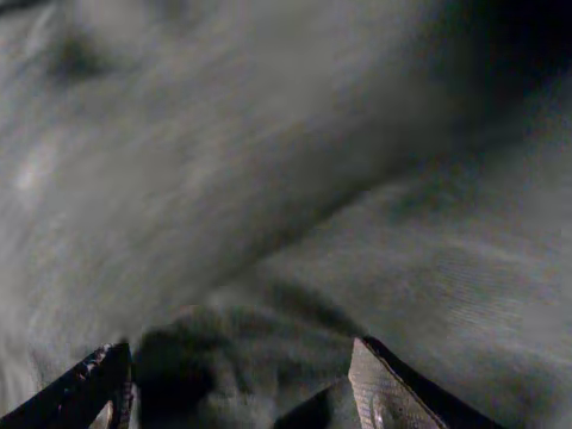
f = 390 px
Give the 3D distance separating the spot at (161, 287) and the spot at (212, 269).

2.3 centimetres or so.

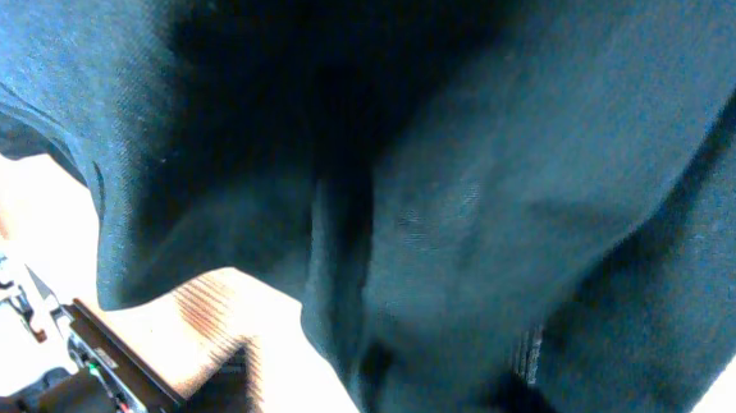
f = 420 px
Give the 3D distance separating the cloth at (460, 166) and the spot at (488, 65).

2.2 centimetres or so.

